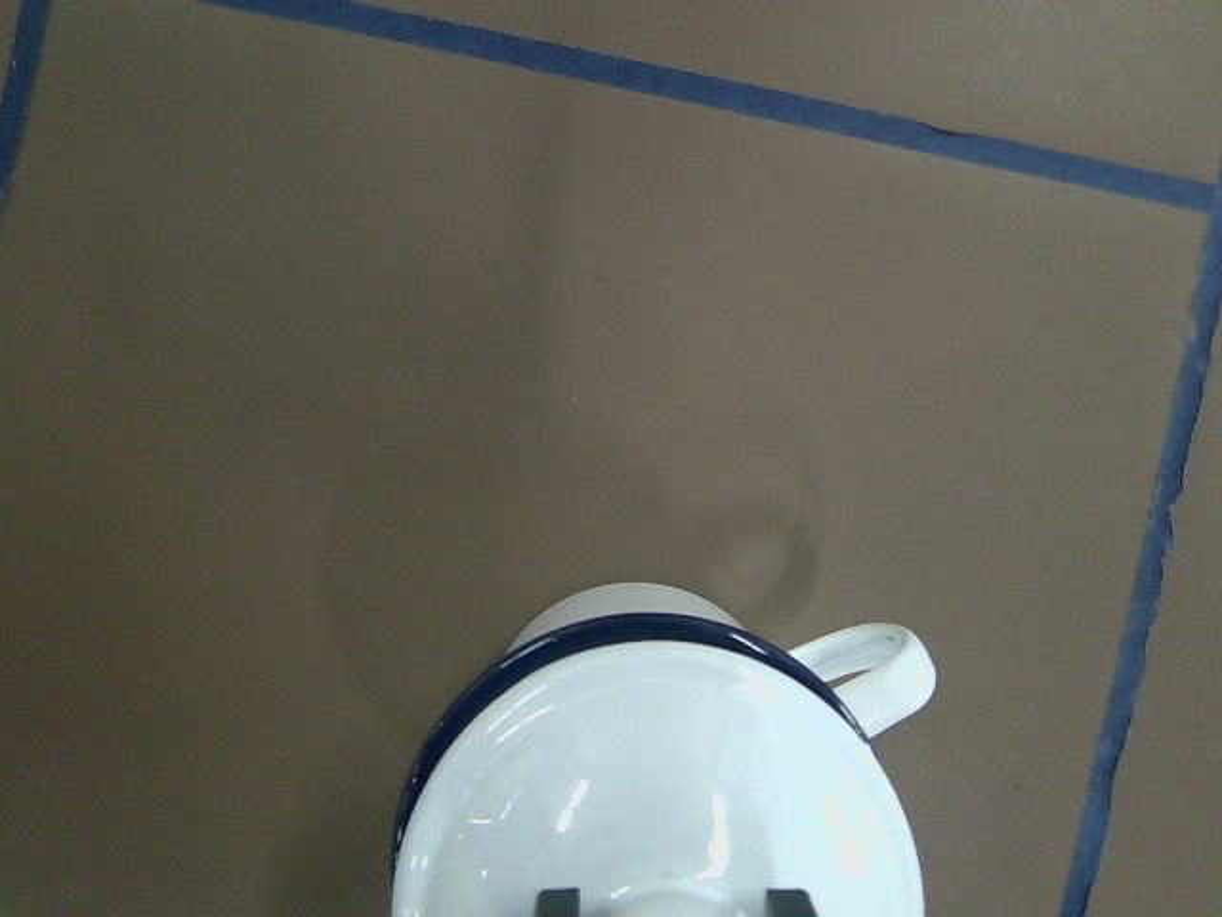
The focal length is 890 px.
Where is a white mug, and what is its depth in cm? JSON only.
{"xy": [650, 784], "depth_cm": 15.9}
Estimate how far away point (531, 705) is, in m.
0.168
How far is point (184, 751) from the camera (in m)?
0.289
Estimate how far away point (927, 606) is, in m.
0.290
